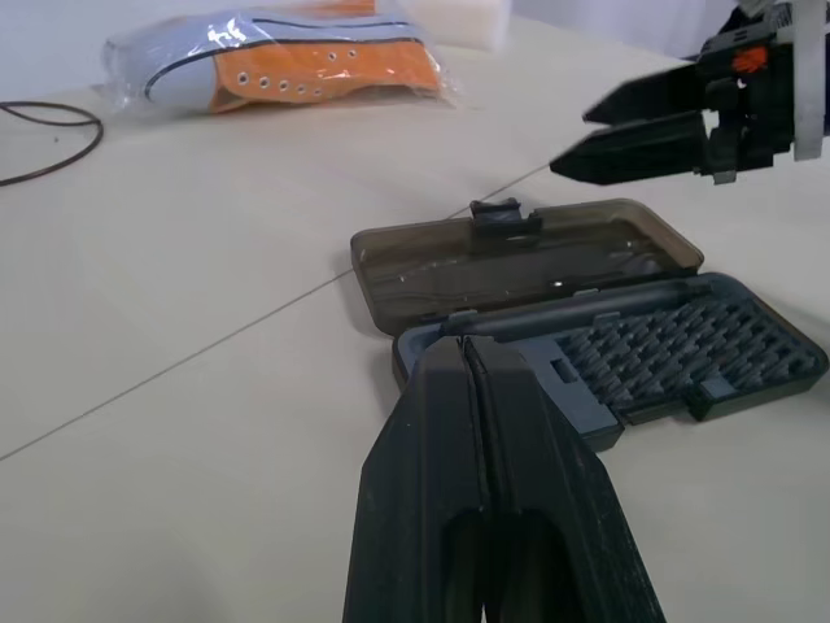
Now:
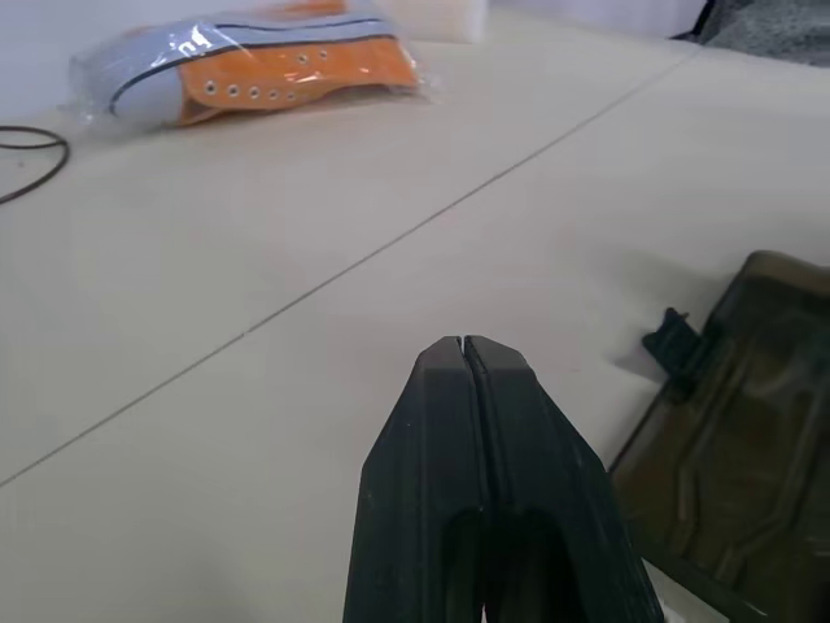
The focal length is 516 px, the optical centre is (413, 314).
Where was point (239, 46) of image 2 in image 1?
[273, 40]
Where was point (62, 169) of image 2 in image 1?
[96, 148]
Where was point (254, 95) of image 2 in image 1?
[284, 88]
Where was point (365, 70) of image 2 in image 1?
[390, 71]
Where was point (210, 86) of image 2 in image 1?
[243, 77]
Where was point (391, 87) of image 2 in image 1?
[414, 89]
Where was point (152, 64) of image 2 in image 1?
[189, 52]
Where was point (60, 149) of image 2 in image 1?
[94, 128]
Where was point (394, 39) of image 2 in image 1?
[421, 43]
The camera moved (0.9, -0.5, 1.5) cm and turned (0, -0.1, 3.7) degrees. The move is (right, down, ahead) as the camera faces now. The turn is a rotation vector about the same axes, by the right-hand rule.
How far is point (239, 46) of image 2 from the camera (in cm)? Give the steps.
In image 1: (273, 40)
Lens distortion: small
Without the rotation = (273, 40) rotated by (0, 0.1, -3.7) degrees = (257, 50)
Shift in x = 257 − 239 = 18 px
Pixels from centre = 257 − 413 = -156 px
Depth = (focal length × move right − pixels from centre × move ahead) / shift = (516 × 0.9 − (-156) × 1.5) / 18 = (464.4 − (-234)) / 18 = 698.4 / 18 = 38.8 cm
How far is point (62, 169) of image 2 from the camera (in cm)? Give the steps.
In image 1: (96, 148)
Lens distortion: small
Without the rotation = (96, 148) rotated by (0, 0.1, -3.7) degrees = (87, 169)
Shift in x = 87 − 62 = 25 px
Pixels from centre = 87 − 413 = -326 px
Depth = (focal length × move right − pixels from centre × move ahead) / shift = (516 × 0.9 − (-326) × 1.5) / 25 = (464.4 − (-489)) / 25 = 953.4 / 25 = 38.1 cm
